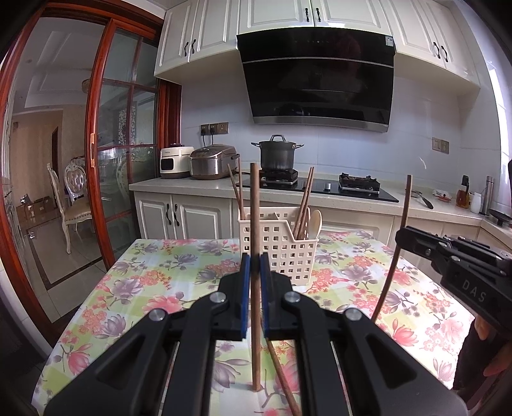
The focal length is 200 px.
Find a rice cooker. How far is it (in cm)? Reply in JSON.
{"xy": [212, 160], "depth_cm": 114.4}
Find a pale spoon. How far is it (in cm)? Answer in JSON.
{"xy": [315, 221], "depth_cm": 34.9}
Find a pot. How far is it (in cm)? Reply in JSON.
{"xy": [278, 154], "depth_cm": 100.5}
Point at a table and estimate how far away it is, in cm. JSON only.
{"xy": [159, 278], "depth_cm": 38.7}
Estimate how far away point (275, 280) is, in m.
0.090
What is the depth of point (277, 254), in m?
0.354
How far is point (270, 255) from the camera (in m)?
0.353
